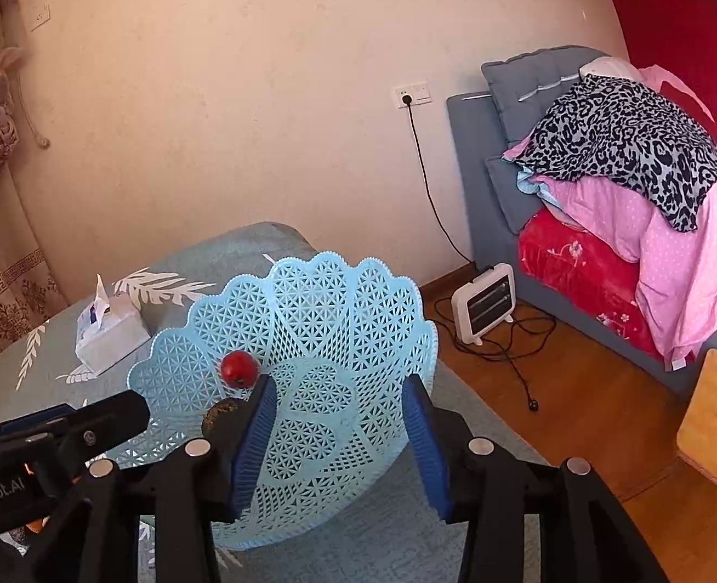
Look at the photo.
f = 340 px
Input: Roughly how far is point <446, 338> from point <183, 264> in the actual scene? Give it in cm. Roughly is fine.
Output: Approx. 108 centimeters.
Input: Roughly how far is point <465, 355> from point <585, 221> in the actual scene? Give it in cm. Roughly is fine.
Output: Approx. 67 centimeters.
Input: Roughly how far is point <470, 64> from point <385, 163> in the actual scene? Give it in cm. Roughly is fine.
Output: Approx. 68 centimeters.
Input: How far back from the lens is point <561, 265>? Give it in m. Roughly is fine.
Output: Approx. 1.07 meters.
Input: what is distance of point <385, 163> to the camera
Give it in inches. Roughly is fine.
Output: Approx. 50 inches.
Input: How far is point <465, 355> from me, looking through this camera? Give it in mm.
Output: Approx. 1228 millimeters.
